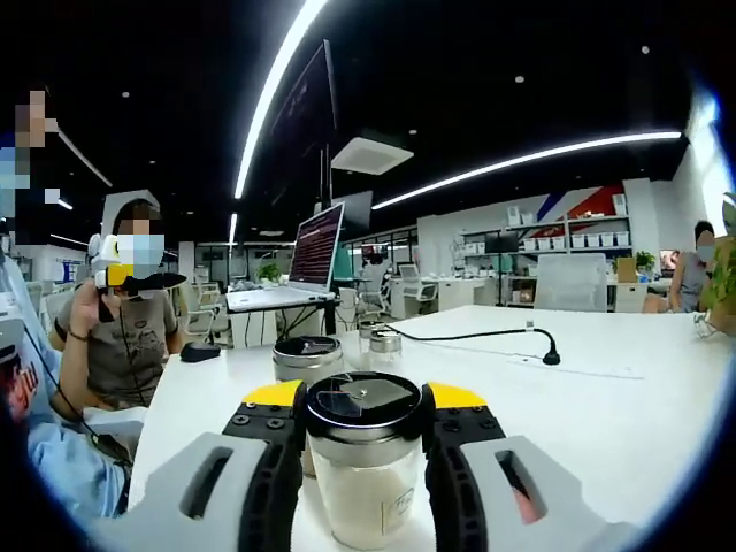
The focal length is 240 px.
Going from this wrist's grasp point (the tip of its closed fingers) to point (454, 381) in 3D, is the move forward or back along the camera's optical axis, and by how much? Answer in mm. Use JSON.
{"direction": "forward", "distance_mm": 214}

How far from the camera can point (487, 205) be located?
4957 mm

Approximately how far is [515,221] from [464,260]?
4.994 feet

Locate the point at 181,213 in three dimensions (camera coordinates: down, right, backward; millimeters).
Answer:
(-1429, -4262, -4264)

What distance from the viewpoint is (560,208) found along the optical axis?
370.5 centimetres

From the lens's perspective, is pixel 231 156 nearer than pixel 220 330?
No

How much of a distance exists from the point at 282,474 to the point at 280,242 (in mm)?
5542

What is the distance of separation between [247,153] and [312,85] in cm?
272.3

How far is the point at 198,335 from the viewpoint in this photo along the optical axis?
2.070 m

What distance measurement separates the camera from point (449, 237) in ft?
17.989

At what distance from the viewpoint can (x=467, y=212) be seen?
5.218 metres

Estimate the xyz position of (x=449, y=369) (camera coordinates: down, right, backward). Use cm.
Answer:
(16.8, 14.7, -39.1)

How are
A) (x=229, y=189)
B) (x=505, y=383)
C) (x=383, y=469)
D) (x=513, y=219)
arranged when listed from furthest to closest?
(x=513, y=219) > (x=229, y=189) > (x=505, y=383) > (x=383, y=469)

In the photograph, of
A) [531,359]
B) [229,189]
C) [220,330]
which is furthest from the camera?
[229,189]

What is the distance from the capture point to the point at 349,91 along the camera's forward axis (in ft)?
6.331

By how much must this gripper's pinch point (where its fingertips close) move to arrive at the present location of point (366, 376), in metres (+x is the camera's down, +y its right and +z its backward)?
(-0.004, -0.011, 0.012)

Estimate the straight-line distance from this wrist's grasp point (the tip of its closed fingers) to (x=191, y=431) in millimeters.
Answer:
256

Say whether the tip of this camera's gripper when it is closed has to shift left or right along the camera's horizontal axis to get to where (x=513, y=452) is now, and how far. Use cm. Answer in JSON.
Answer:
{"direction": "right", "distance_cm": 3.0}

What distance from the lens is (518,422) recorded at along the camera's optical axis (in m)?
0.201

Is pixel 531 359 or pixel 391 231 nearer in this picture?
pixel 531 359

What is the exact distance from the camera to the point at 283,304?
53.5 centimetres

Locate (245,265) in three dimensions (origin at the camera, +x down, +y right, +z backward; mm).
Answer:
(-219, -2597, -4779)

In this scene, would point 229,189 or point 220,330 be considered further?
point 229,189

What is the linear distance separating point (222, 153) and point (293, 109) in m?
3.026

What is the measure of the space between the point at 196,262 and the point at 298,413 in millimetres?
5901

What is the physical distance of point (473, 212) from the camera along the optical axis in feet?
16.835

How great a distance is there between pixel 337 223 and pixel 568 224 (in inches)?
195.06
